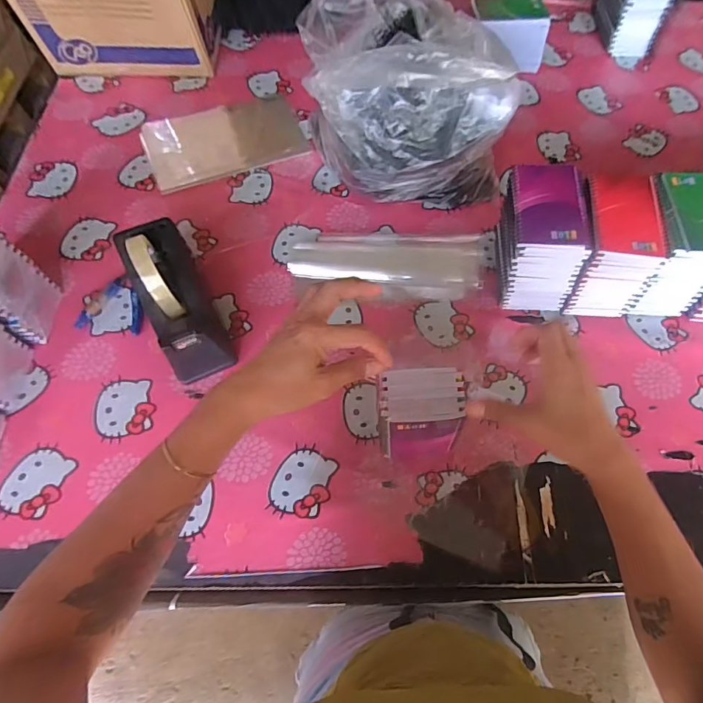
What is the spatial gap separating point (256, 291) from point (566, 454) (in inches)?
20.14

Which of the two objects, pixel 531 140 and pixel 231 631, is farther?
pixel 231 631

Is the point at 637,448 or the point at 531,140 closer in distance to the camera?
the point at 637,448

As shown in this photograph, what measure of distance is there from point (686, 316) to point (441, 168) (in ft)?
1.42

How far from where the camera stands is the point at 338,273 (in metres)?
0.72

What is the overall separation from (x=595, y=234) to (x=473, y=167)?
0.27m

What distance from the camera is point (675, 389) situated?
56.7 centimetres

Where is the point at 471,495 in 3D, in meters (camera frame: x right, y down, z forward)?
(0.153, 0.180, 0.536)

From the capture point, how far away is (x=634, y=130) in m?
0.82

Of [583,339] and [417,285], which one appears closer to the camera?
[583,339]

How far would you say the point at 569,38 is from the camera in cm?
96.2

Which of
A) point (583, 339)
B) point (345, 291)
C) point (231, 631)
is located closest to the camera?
point (345, 291)

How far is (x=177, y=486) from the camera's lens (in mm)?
358

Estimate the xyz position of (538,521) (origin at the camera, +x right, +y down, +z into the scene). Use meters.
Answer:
(0.233, 0.210, 0.512)

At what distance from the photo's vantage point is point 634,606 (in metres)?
0.33

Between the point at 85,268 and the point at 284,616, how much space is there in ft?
3.37

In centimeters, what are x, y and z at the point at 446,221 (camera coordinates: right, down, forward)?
(16.5, -21.5, 74.5)

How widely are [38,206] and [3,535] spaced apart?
522 mm

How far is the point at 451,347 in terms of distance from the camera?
63.2 cm

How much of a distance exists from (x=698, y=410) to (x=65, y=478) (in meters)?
0.83

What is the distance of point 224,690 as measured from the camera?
1.23m

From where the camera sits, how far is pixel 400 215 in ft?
2.49

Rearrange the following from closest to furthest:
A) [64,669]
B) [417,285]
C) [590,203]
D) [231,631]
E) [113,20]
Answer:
1. [64,669]
2. [590,203]
3. [417,285]
4. [113,20]
5. [231,631]
